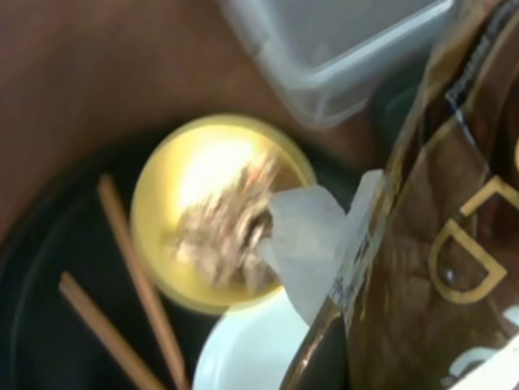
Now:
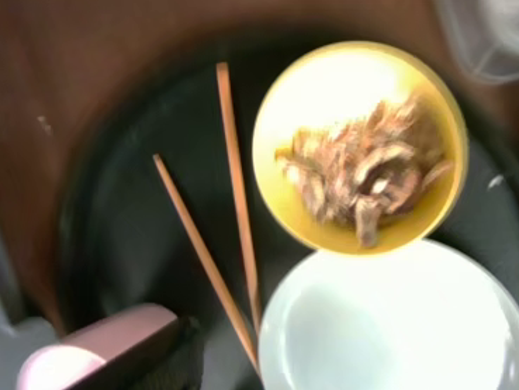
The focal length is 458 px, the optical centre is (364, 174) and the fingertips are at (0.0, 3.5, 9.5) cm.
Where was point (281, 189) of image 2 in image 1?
[176, 270]
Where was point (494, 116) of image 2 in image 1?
[343, 150]
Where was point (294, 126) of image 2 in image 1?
[176, 209]
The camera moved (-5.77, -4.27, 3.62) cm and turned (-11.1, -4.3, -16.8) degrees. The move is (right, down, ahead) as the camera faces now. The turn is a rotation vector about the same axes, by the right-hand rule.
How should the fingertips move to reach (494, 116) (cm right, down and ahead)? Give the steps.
In image 1: (343, 150)
Lens distortion: small
Corrected for the turn = (343, 150) rotated by (11.1, 4.3, 16.8) degrees = (398, 60)
Disparity in x = 398 − 494 = -96 px
Pixels from centre = 398 − 364 = 34 px
Depth = (focal length × move right − pixels from centre × move ahead) ÷ disparity = (458 × (-5.77) − 34 × 3.62) ÷ (-96) = (-2642.66 − 123.08) ÷ (-96) = -2765.74 ÷ (-96) = 28.8 cm
Right of the camera = (x − centre x) × depth ÷ focal length = (494 − 364) × 28.8 ÷ 458 = 8.2 cm
Down from the camera = (y − centre y) × depth ÷ focal length = (116 − 174) × 28.8 ÷ 458 = -3.6 cm
Offset = (right, down, depth) − fingertips = (8.2, -3.6, 28.8) − (0.0, 3.5, 9.5) = (8.2, -7.1, 19.3) cm
If I closed now, would that point be between the fingertips? no
